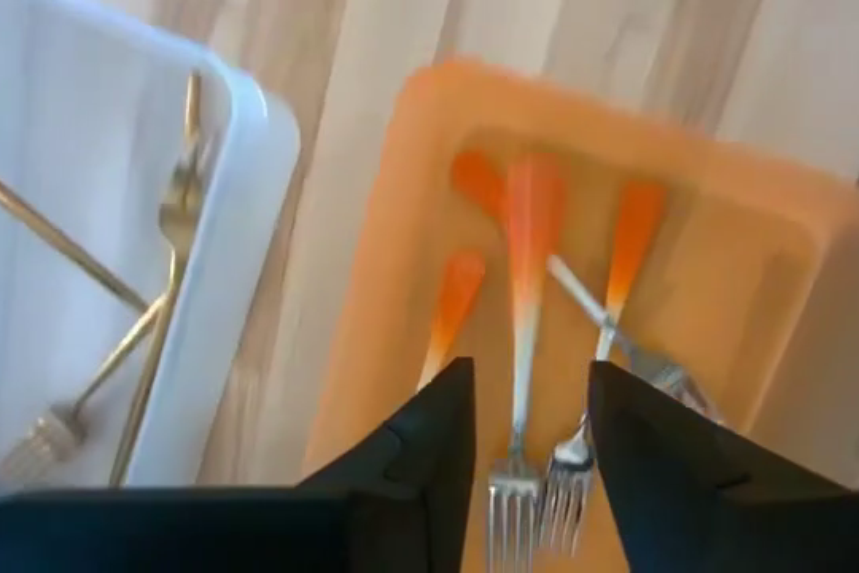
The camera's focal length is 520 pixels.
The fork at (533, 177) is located 13 centimetres from the end effector's fingertips.
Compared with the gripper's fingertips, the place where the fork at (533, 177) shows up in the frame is higher.
